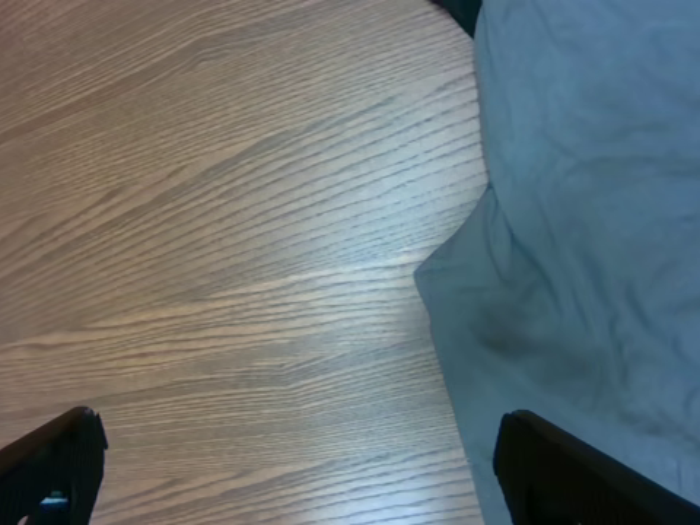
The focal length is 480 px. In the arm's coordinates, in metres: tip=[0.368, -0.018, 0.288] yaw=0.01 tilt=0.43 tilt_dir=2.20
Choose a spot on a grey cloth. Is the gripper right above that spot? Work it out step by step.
Grey cloth: pixel (592, 286)
Going straight down, the gripper lands at: (395, 276)
Gap right in the image ≈ 0.132 m
Gap up in the image ≈ 0.002 m
Image right, in the arm's axes = (cos(yaw), sin(yaw)) = (cos(0.01), sin(0.01)) = (1.000, 0.010)
Image up, in the arm's axes = (-sin(yaw), cos(yaw)) = (-0.010, 1.000)
Move = gap right × image right + gap up × image up = 0.132 × (1.000, 0.010) + 0.002 × (-0.010, 1.000) = (0.132, 0.003) m
Target = tip + move = (0.368, -0.018) + (0.132, 0.003) = (0.500, -0.015) m
Length of the move = √(0.132² + 0.003²) = 0.132 m
Lined up (within 0.02 m)? 0.132 ≥ 0.02, so no
